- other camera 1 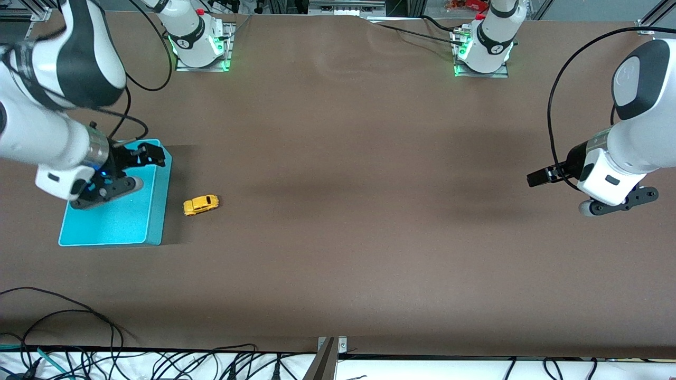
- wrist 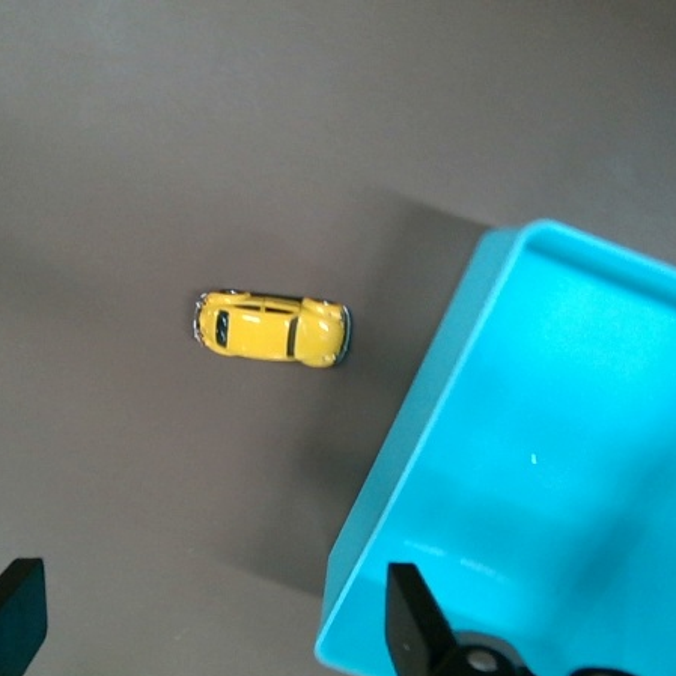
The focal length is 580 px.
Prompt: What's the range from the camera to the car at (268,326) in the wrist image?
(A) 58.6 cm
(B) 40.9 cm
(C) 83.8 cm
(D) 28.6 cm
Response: B

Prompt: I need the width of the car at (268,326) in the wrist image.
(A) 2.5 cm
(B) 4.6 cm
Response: B

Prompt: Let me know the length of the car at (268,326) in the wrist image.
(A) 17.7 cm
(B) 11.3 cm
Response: B

